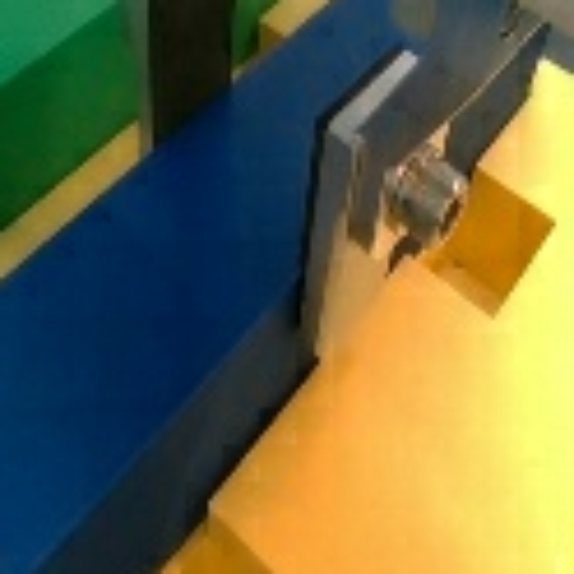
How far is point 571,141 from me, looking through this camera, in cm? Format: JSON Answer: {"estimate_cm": 20.4}
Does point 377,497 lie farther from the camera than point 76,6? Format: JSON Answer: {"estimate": false}
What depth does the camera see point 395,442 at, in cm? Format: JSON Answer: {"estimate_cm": 14.7}
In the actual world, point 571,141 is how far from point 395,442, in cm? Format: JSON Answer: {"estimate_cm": 9.4}
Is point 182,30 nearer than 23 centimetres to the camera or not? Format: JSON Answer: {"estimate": true}
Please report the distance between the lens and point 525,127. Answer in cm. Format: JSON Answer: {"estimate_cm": 20.6}
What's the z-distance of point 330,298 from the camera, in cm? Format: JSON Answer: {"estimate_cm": 12.7}
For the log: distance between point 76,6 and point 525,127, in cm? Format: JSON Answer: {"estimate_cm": 12.0}
